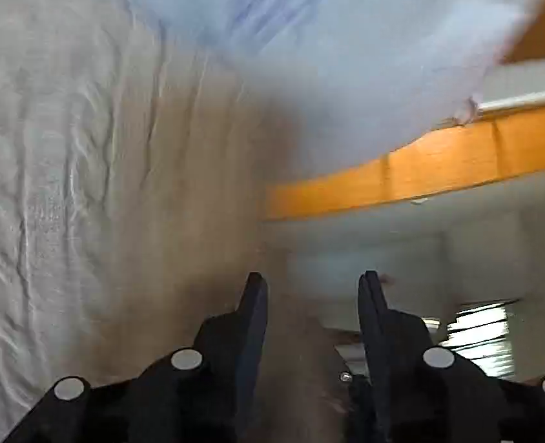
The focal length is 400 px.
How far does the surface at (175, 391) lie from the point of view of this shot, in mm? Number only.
75
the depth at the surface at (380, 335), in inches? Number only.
3.8
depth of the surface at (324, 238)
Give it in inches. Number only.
79.4
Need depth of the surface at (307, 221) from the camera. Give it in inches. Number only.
72.0
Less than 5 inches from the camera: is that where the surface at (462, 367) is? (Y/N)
Y
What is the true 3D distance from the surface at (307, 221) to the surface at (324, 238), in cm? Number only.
23.1
